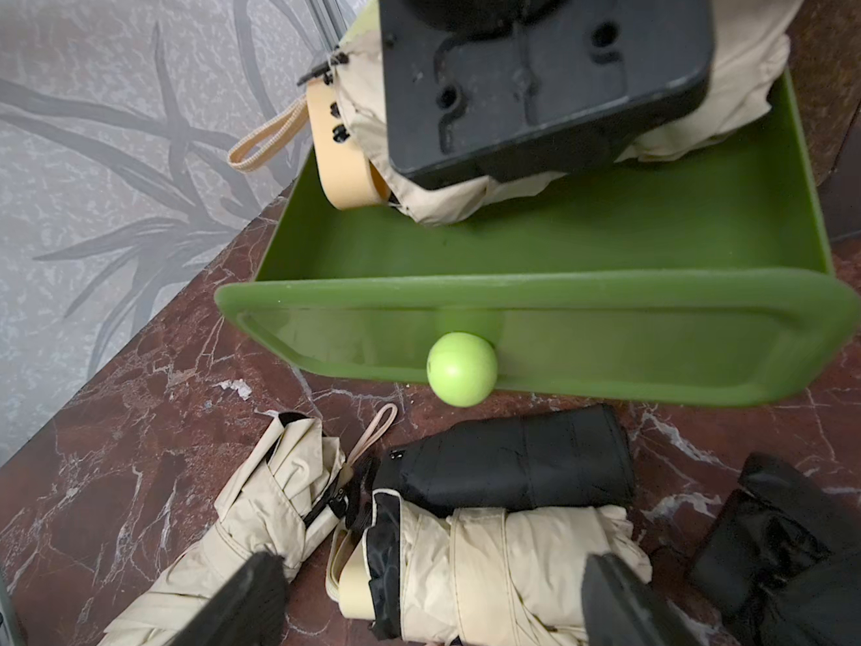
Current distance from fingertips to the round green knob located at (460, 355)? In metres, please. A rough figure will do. 0.06 metres
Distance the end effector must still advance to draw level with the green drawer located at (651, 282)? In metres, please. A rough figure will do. 0.03 metres
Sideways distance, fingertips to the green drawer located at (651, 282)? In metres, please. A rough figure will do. 0.05 metres to the right
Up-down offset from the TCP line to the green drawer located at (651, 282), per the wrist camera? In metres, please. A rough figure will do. 0.05 metres up
